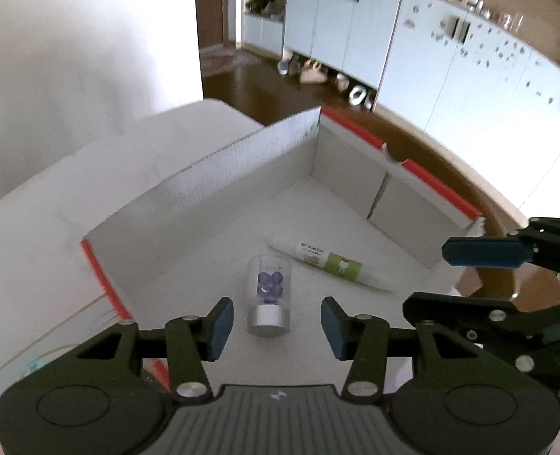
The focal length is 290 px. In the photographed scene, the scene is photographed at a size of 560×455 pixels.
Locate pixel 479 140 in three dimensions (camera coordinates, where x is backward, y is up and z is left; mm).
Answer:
(-1388, 530, -1194)

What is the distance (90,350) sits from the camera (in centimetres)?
7.1

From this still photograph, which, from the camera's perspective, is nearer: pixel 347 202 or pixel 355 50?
pixel 347 202

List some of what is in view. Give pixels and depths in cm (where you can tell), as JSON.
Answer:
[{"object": "open box", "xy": [242, 170], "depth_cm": 28.0}, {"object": "white tube", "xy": [329, 263], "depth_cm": 28.7}, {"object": "small clear jar", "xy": [268, 296]}]

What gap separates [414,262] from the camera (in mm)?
311

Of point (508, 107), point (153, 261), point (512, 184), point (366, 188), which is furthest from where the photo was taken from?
point (512, 184)

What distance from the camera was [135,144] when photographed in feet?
1.34

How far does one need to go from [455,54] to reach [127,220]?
1.77m

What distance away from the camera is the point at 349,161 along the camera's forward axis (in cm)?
31.4

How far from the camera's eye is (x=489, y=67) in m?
1.08

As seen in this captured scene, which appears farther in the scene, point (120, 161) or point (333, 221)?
point (120, 161)

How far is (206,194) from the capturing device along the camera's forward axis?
0.867ft

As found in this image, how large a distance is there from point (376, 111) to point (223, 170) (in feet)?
6.35

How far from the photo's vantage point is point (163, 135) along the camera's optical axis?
1.395 feet

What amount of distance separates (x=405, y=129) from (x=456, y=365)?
2.01 metres

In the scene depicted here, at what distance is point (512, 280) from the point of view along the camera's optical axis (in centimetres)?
29.0

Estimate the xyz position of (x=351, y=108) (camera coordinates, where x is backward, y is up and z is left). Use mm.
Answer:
(-1919, 850, -508)

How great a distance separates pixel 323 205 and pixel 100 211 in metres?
0.29
